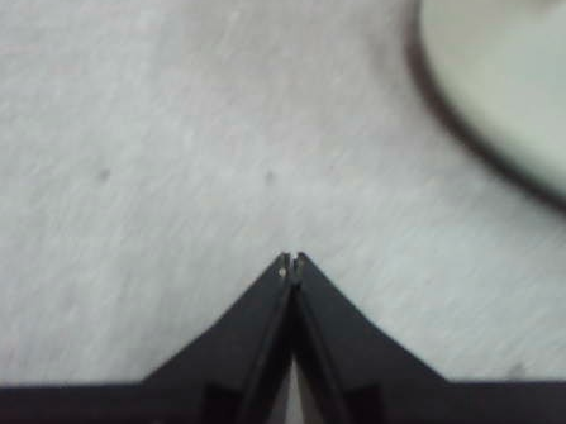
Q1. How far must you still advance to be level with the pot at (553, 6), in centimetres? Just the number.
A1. 9.5

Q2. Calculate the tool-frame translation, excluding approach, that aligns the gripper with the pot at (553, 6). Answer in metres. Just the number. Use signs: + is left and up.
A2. (-0.093, 0.050)

